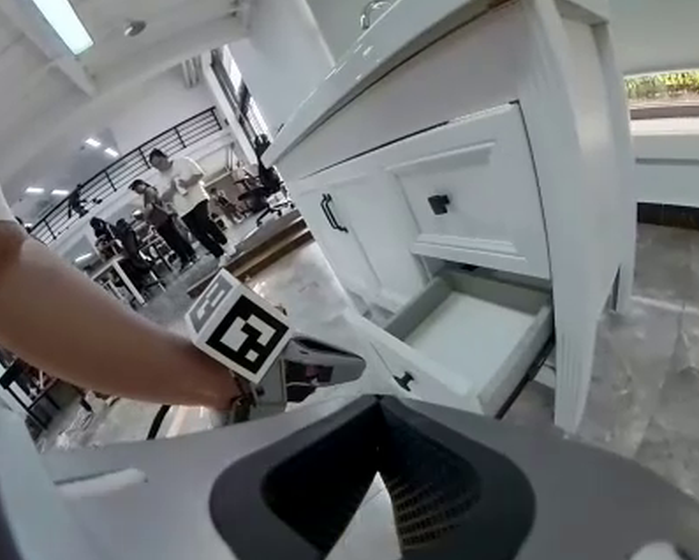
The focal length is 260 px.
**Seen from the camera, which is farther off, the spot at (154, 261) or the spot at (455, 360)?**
spot at (154, 261)

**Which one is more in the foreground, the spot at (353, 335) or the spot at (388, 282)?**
spot at (388, 282)

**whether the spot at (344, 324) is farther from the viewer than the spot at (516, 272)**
yes

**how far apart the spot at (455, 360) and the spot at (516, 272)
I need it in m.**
0.201

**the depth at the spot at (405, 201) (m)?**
0.461

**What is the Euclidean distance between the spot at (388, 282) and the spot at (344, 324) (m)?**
0.580

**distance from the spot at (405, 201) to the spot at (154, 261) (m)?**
4.702

